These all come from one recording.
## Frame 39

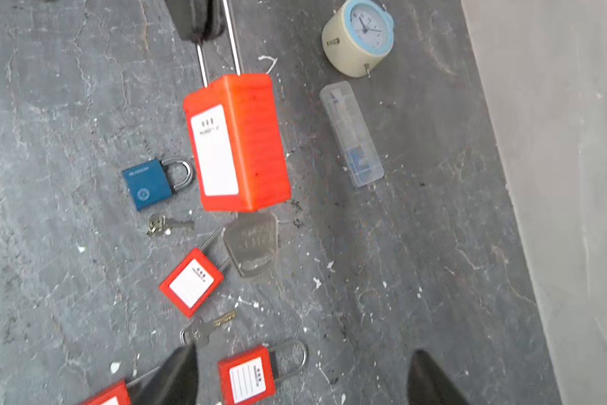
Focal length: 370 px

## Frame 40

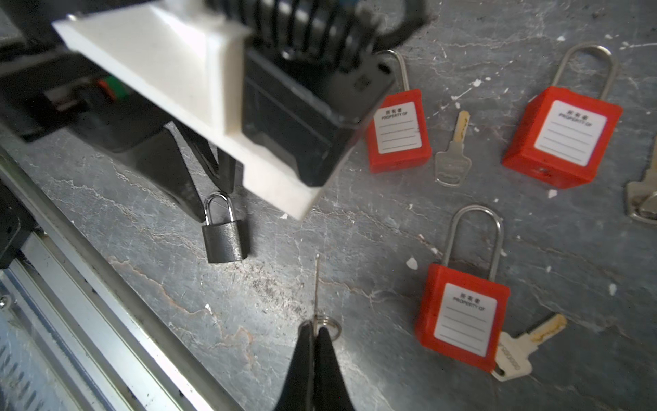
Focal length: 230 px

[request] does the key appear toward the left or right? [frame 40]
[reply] right
